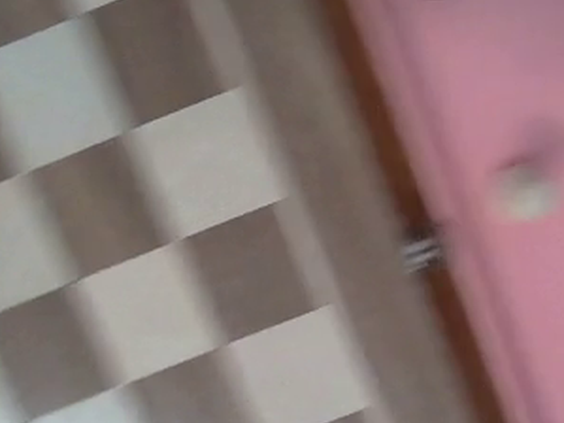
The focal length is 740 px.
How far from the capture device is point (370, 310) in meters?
0.199

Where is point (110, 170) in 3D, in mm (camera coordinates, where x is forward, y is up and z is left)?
(202, 10, 44)

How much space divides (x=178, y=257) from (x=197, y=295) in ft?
0.037

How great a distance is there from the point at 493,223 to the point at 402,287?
0.038 meters

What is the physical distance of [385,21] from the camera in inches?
8.24

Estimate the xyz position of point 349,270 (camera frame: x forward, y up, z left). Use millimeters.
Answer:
(199, -16, -18)

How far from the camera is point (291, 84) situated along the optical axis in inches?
7.75

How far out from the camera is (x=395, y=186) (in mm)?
206

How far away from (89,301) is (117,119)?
0.158 feet

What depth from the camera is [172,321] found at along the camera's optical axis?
8.00 inches

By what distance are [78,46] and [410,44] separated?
8.8cm

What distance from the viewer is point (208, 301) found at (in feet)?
0.663

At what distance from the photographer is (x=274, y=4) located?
19.6 cm

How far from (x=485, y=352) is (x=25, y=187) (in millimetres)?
133

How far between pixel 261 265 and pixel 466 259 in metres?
0.058

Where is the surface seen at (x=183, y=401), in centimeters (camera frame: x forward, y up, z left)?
(20.5, -5.2, 2.7)

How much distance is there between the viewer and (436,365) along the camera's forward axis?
0.198 m

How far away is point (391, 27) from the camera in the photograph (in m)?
0.210
